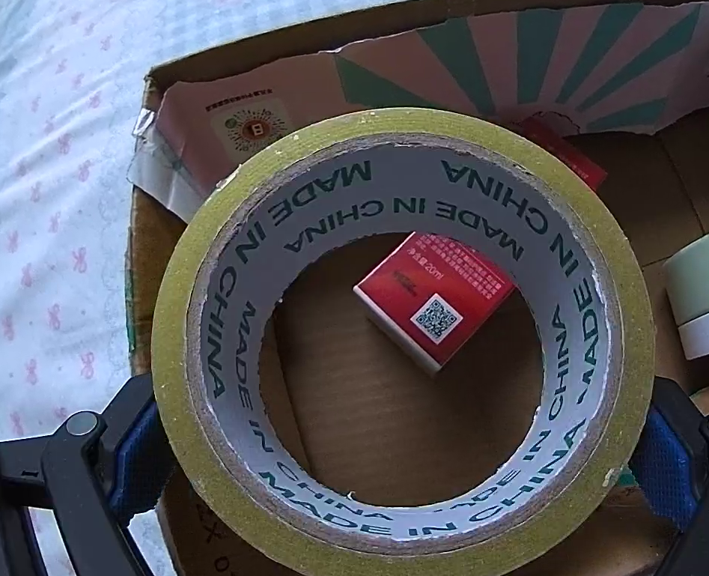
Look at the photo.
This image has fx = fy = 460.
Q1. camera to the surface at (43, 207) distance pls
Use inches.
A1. Roughly 9.9 in

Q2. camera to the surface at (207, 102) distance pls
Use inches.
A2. Roughly 5.8 in

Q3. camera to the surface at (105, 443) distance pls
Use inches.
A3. Roughly 3.0 in

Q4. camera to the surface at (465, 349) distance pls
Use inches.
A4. Roughly 7.4 in

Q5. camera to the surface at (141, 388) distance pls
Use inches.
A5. Roughly 3.5 in

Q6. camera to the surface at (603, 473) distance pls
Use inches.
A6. Roughly 2.7 in

